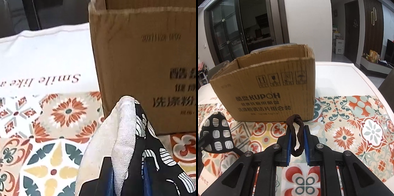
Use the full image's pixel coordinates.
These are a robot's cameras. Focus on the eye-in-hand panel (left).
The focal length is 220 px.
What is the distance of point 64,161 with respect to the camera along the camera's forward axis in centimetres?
24.5

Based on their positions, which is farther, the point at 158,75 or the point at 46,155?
the point at 46,155

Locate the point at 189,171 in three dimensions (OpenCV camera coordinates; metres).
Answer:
(0.096, 0.078, 0.204)

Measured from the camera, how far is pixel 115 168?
10.4cm

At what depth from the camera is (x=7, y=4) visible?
626 mm

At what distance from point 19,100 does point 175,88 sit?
0.26 metres

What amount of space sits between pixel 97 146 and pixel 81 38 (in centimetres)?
40.8

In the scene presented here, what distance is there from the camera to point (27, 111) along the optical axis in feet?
1.07

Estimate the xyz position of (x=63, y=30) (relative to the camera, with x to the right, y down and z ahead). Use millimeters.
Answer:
(-97, -182, 559)

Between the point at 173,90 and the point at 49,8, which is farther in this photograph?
the point at 49,8

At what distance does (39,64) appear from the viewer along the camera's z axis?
433 mm

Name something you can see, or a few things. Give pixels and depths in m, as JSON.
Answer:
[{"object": "black face mask", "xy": [151, 168], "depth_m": 0.095}]

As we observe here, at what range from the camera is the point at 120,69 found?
190mm

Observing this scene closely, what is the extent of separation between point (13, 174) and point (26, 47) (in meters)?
0.36

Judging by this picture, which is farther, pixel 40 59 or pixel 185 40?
pixel 40 59

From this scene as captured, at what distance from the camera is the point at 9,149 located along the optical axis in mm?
272

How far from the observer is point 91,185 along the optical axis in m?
0.09
